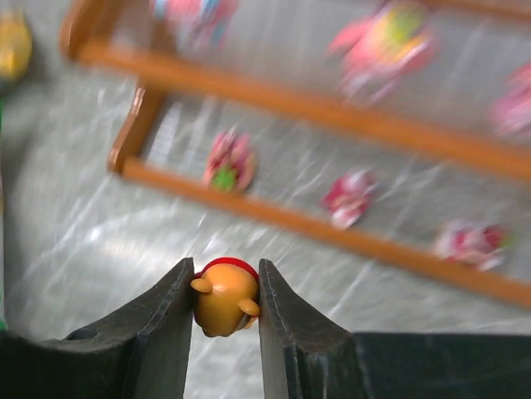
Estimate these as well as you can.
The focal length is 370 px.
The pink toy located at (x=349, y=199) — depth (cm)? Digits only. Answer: 35.1
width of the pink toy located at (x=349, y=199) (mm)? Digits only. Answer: 63
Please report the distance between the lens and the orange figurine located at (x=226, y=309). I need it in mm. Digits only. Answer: 126
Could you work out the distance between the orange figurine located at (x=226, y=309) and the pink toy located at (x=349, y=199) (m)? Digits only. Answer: 0.256
